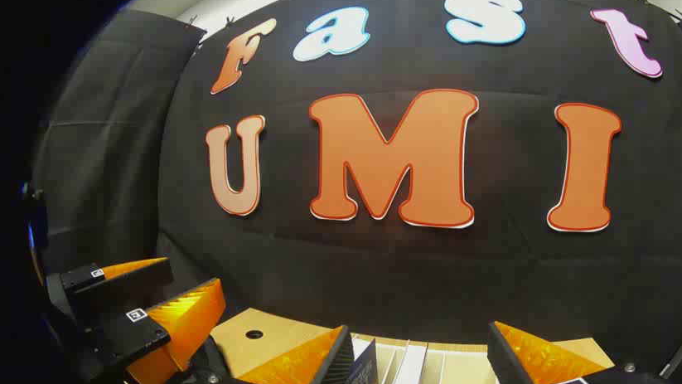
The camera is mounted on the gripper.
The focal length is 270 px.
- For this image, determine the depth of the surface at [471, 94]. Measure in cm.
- 45.8 centimeters.
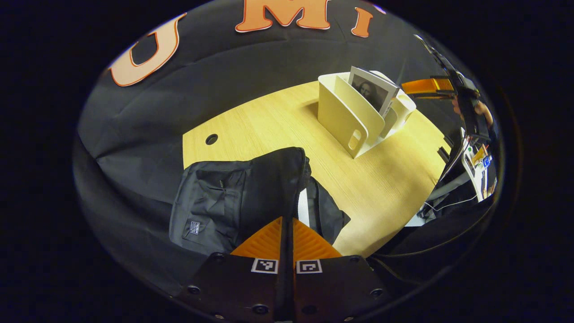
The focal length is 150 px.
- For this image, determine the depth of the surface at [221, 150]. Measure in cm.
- 51.4 centimeters.
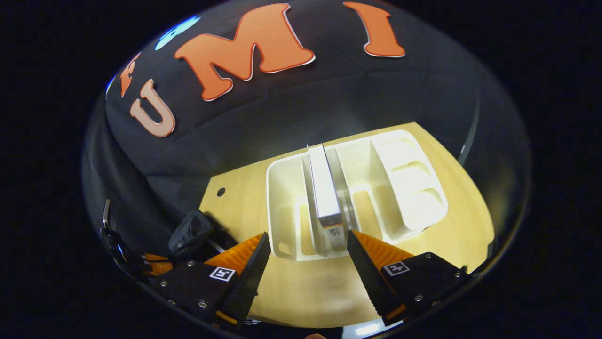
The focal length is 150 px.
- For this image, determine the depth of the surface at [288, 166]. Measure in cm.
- 34.5 centimeters.
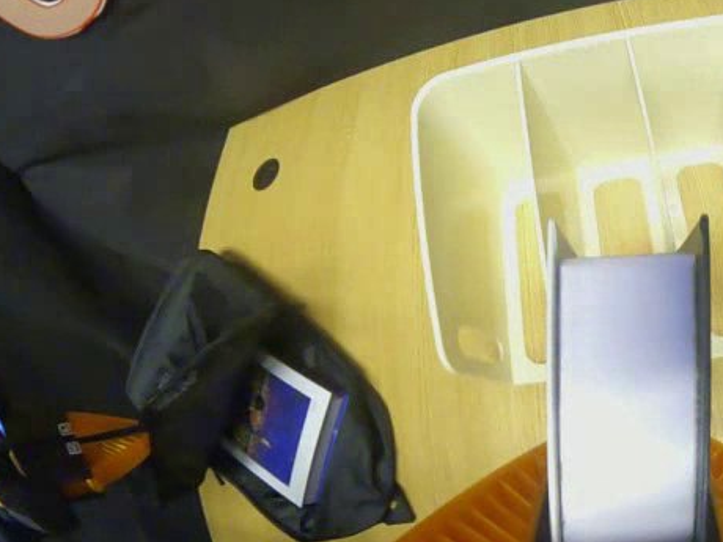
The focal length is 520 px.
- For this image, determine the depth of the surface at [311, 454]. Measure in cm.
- 49.1 centimeters.
